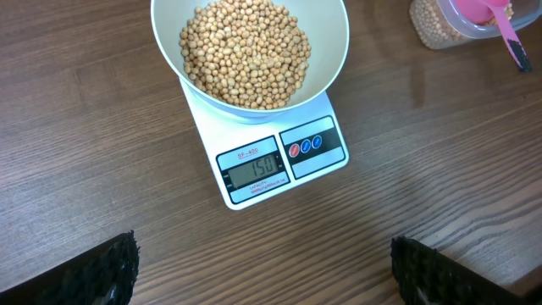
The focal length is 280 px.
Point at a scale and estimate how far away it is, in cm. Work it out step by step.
Pixel: (272, 153)
Opposite edges: (205, 147), (329, 101)
Size in the image = √((329 - 205)² + (147 - 101)²) = 132 px
Real size ≈ 15.1 cm
Distance = focal length · real size / size in the image = 280 · 15.1 / 132 = 32.0 cm
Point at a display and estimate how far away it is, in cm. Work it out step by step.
Pixel: (258, 169)
Opposite edges: (231, 179), (275, 162)
Size in the image = √((275 - 231)² + (179 - 162)²) = 47 px
Real size ≈ 5.1 cm
Distance = focal length · real size / size in the image = 280 · 5.1 / 47 = 30.4 cm
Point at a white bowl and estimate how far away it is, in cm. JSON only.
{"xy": [320, 13], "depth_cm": 27.5}
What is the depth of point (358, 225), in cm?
32.7
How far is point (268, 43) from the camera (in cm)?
27.9
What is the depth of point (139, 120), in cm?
29.6
